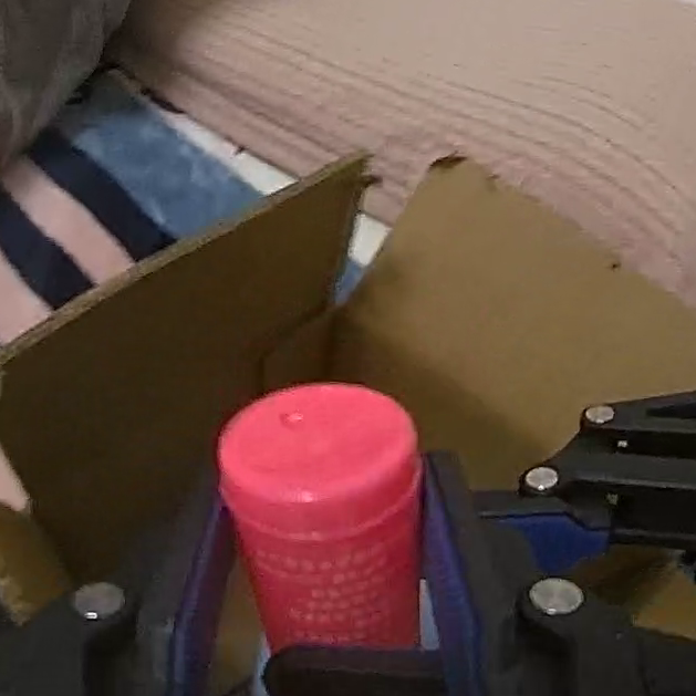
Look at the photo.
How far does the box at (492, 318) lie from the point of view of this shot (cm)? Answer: ~22.4 cm
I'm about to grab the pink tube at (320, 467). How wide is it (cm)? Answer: ~2.9 cm
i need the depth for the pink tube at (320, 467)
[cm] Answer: ~9.5 cm
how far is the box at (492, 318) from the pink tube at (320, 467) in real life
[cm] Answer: ~14.2 cm
